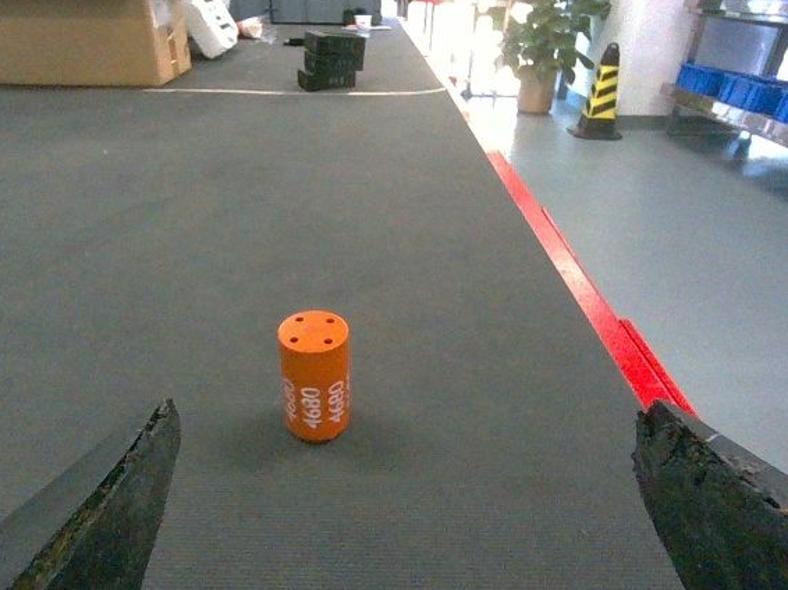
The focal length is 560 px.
### How long is the orange cap, measured along its longest visible side?
A: 0.387m B: 0.183m C: 0.087m
C

### What width must the gripper clear to close on the orange cap?
A: 0.043m B: 0.004m C: 0.020m D: 0.010m
A

### Find the depth of the orange cap.
A: 0.156m B: 0.340m
B

